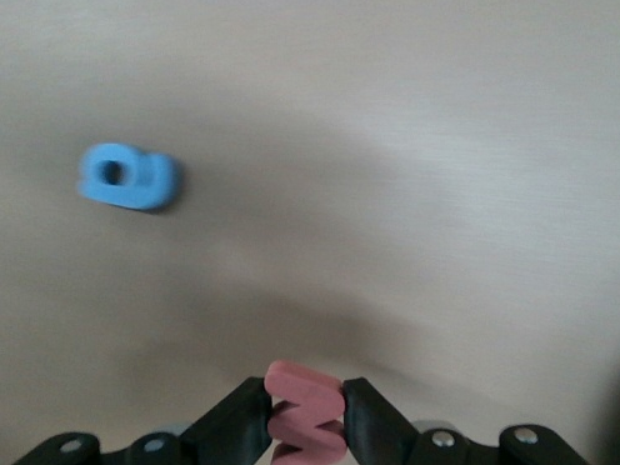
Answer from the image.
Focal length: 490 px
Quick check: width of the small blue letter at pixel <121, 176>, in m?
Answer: About 0.024 m.
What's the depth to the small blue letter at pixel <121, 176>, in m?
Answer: Roughly 0.191 m.
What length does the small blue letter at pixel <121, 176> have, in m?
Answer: Maybe 0.037 m.
